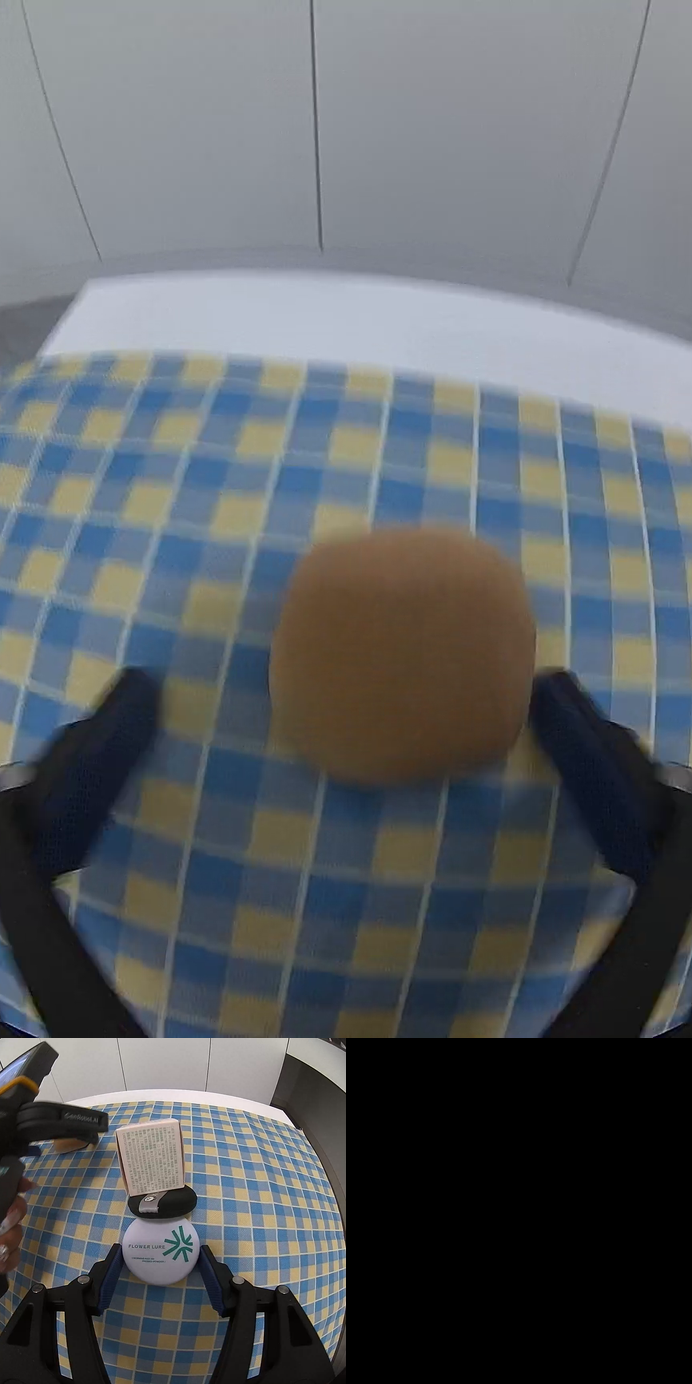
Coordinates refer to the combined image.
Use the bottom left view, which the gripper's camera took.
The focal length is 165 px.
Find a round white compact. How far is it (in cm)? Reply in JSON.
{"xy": [161, 1251], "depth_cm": 10.9}
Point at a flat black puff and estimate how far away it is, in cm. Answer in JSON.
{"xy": [161, 1203], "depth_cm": 11.3}
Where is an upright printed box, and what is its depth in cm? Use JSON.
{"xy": [151, 1158], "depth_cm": 10.5}
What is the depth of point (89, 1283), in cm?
7.0
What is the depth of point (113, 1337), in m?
0.09
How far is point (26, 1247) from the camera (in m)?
0.12
